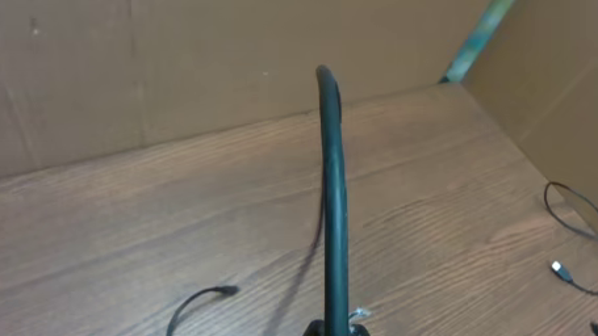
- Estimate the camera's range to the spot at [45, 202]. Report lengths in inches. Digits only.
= 24.3
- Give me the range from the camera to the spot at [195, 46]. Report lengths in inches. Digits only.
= 24.1
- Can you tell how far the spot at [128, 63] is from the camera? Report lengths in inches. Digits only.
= 23.0
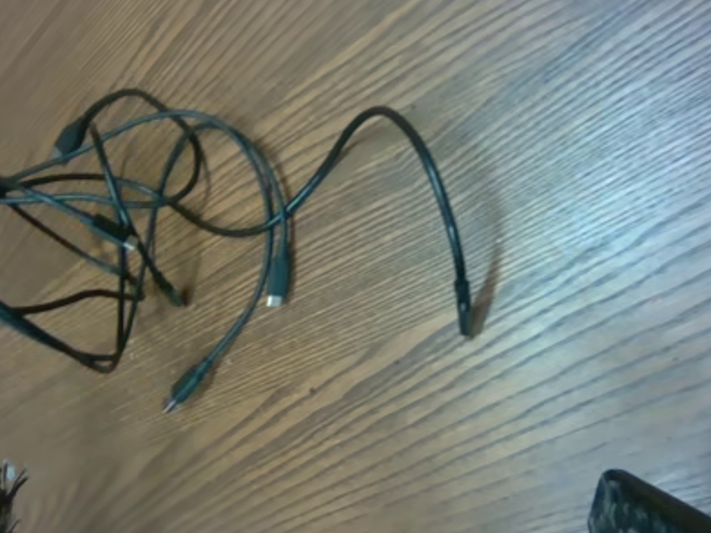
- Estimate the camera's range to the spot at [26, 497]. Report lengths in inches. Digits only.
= 20.1
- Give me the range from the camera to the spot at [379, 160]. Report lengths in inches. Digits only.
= 13.3
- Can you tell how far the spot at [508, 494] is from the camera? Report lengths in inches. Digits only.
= 11.9
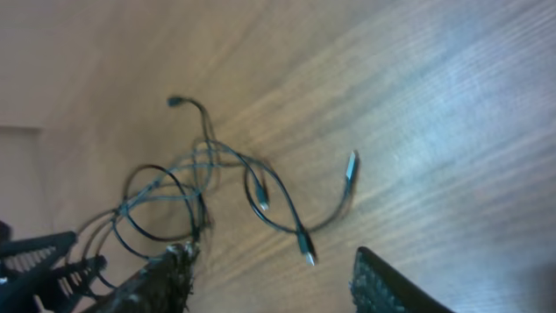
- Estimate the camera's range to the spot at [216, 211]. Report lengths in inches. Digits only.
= 17.1
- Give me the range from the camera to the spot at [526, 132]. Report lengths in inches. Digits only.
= 8.9
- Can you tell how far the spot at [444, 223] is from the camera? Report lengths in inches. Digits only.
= 10.3
